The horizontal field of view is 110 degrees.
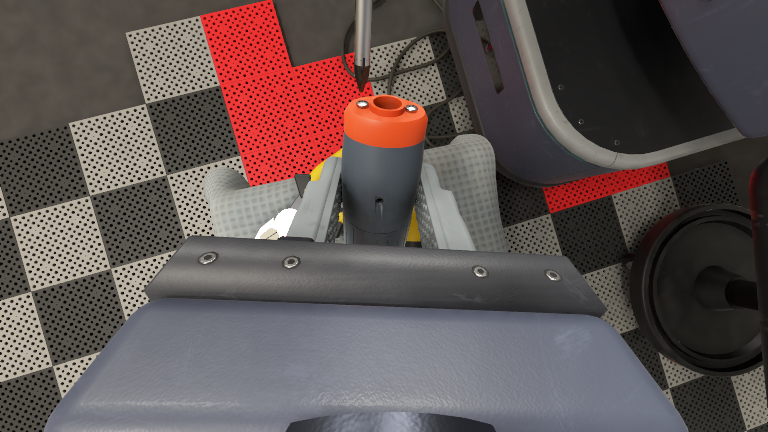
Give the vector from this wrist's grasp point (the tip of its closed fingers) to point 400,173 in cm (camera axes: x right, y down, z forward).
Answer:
(1.0, 0.5, -3.9)

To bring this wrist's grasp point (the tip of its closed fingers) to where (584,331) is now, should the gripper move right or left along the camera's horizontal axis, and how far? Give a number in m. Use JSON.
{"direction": "right", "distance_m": 0.048}

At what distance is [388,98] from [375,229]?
0.064 meters

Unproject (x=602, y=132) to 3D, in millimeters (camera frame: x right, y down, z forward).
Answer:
(276, -105, 345)

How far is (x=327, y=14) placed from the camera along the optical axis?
0.589 meters

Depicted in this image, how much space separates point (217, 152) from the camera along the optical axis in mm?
557

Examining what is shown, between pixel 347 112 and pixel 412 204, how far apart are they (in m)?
0.057

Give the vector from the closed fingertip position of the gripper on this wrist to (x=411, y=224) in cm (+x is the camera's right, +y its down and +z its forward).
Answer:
(2.5, 3.1, 5.7)

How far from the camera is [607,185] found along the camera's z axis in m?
0.610

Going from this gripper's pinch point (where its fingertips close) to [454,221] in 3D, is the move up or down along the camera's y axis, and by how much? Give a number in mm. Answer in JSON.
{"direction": "down", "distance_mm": 26}

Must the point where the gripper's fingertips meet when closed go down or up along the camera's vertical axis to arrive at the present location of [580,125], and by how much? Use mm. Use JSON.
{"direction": "up", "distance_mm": 90}

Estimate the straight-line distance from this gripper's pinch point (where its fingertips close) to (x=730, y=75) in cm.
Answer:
32.8

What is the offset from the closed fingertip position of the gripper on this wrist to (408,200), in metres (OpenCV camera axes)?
(0.015, 0.016, -0.025)

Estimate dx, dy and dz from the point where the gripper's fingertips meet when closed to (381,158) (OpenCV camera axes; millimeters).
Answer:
(2, -1, -44)

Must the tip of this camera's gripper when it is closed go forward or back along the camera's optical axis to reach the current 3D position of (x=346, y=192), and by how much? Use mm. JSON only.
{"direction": "back", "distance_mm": 25}

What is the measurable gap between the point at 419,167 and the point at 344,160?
36 mm

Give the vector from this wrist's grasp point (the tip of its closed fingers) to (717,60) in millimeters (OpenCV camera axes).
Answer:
(295, -112, 77)

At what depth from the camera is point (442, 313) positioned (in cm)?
6.2

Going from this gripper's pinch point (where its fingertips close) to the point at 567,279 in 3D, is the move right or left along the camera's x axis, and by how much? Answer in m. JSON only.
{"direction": "right", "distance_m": 0.053}

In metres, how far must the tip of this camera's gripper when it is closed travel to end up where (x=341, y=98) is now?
0.479
